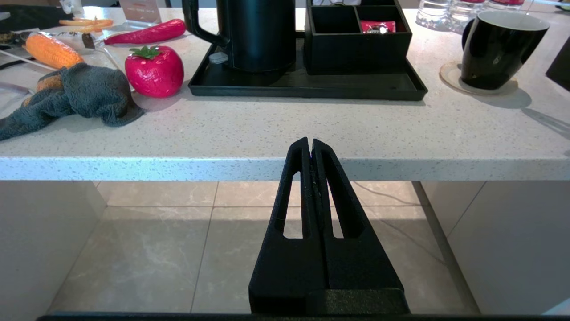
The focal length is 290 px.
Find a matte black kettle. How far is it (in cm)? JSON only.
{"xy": [254, 39], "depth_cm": 47.0}
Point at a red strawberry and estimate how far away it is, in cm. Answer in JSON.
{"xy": [153, 65], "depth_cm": 39.4}
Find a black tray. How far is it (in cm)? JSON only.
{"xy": [394, 85], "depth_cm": 47.7}
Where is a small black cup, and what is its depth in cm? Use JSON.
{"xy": [503, 34], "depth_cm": 40.2}
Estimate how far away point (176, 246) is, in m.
1.305
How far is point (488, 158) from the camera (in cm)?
34.9
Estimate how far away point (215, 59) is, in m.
0.495
